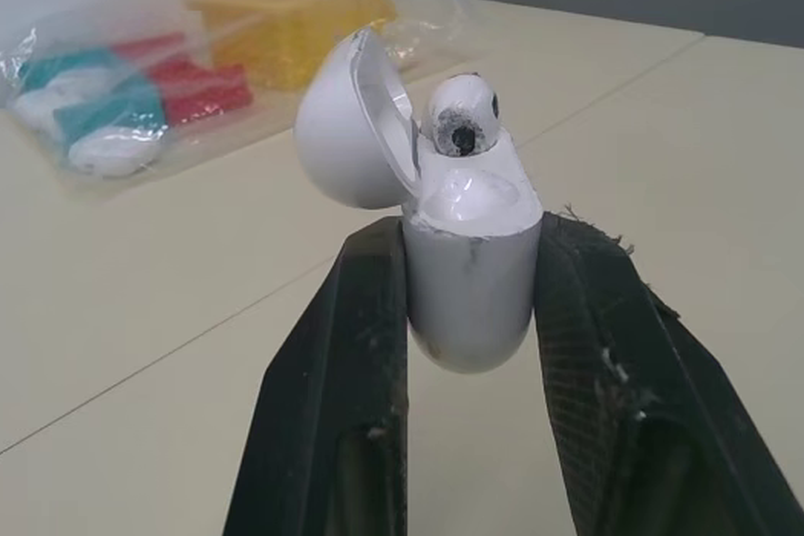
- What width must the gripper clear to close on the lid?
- 1.7 centimeters.
